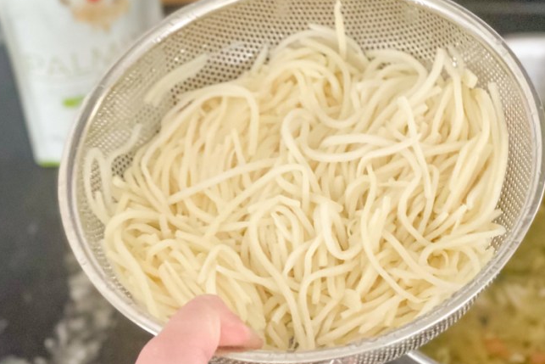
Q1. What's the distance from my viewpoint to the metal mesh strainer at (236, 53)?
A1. 54.0 cm

